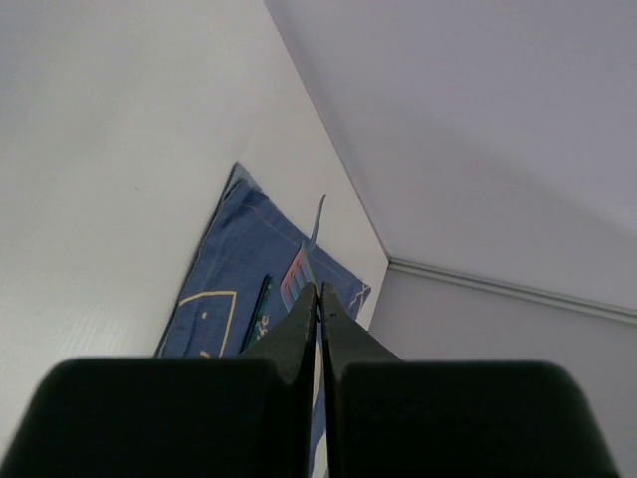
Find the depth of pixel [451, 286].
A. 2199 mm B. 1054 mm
B.

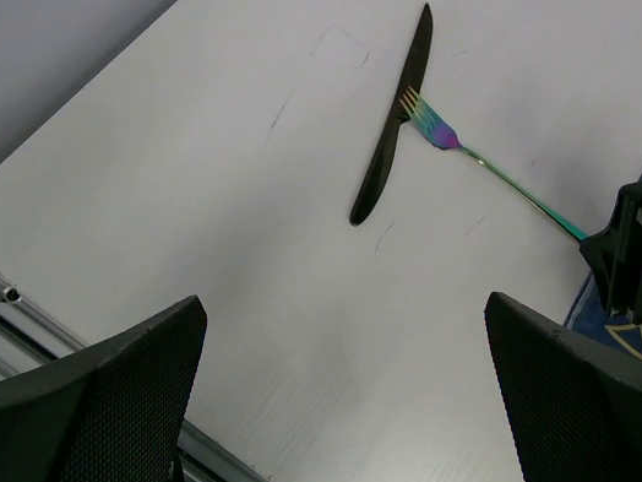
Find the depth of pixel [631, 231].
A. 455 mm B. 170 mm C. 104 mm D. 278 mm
D.

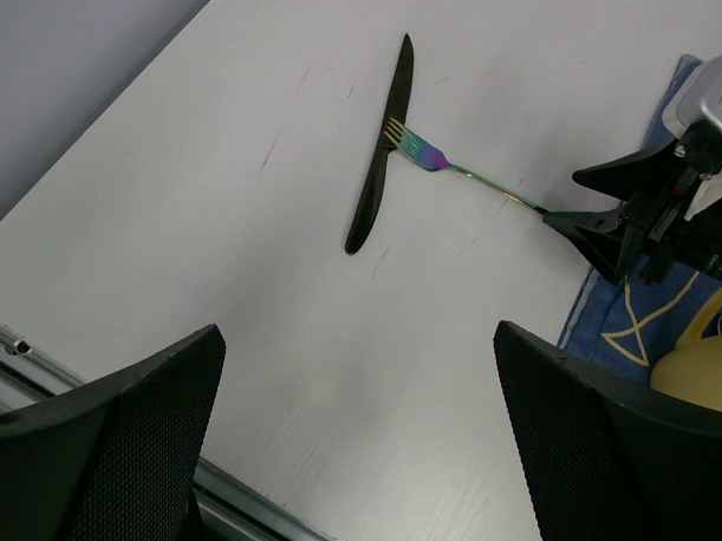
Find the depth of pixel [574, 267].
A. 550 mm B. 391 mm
B.

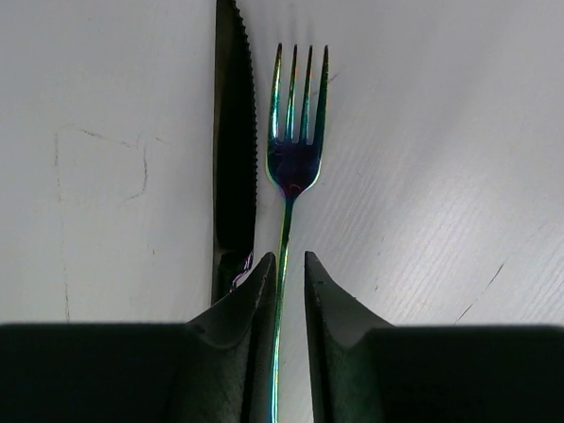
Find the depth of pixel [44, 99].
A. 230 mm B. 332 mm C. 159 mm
C.

